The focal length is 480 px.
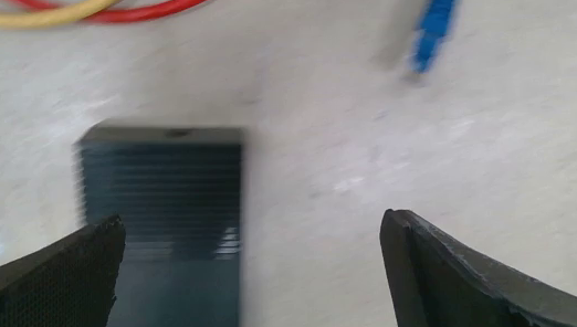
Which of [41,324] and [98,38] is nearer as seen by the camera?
[41,324]

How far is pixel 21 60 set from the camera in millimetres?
193

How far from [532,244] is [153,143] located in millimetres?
201

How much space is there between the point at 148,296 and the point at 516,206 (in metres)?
0.185

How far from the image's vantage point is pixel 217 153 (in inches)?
7.42

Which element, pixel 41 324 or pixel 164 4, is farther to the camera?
pixel 164 4

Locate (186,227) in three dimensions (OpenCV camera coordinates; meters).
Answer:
(-0.042, 0.026, 0.196)

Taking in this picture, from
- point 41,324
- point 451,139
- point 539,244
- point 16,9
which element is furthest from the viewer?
point 539,244

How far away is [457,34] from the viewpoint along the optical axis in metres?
0.217

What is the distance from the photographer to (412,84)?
22.0cm

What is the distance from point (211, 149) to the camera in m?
0.188

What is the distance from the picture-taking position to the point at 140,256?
0.197m

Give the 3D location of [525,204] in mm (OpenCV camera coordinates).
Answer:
(123, 21, 247)

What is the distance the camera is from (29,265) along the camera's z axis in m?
0.098

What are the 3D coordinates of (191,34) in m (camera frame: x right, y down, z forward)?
(-0.041, -0.055, 0.200)

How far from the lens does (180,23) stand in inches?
7.80

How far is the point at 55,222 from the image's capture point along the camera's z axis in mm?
214

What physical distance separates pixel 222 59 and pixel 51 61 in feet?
0.233

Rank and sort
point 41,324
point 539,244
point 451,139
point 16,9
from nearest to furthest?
point 41,324 → point 16,9 → point 451,139 → point 539,244

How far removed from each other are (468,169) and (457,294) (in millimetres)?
150

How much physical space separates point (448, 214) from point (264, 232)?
9.3 cm

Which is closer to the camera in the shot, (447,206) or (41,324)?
(41,324)

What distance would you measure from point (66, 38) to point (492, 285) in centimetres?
18.2
